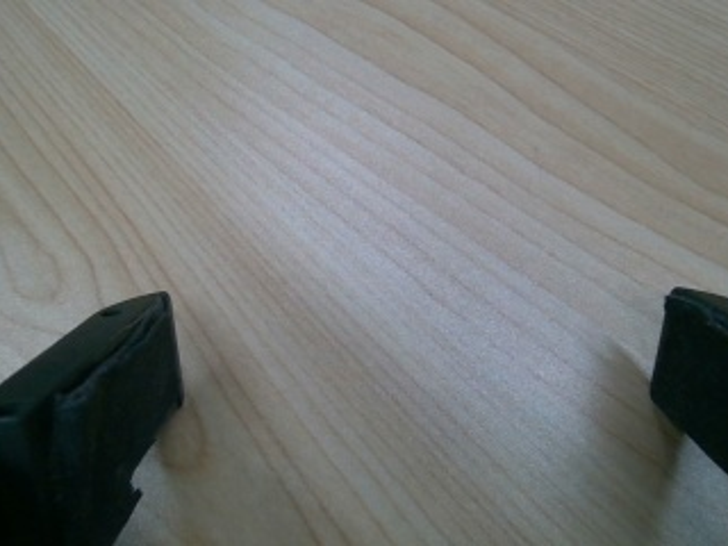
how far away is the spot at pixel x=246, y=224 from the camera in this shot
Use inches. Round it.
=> 5 in
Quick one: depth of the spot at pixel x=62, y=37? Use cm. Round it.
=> 14 cm
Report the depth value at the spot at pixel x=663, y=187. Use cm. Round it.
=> 12 cm
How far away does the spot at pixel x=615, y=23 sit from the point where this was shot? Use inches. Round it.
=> 6 in
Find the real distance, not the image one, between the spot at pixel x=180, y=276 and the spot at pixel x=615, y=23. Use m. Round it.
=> 0.14 m
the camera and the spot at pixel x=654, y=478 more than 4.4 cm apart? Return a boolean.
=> True
